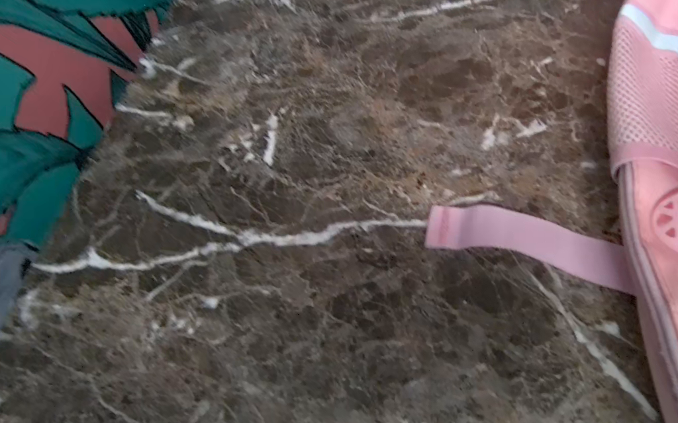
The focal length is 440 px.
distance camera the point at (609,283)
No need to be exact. Estimated at 9in.
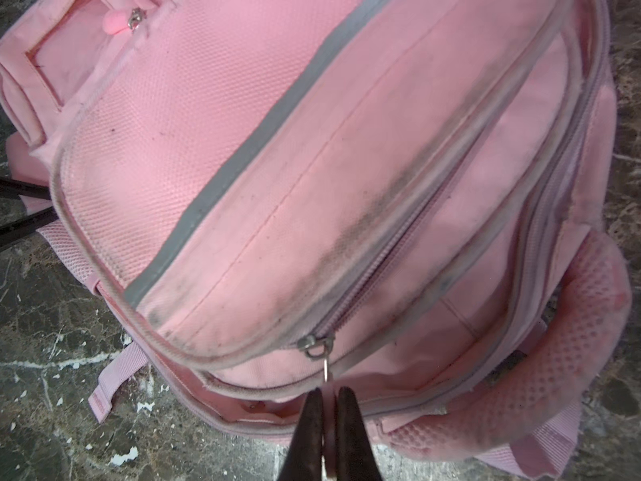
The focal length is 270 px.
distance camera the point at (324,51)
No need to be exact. Estimated at 4in.
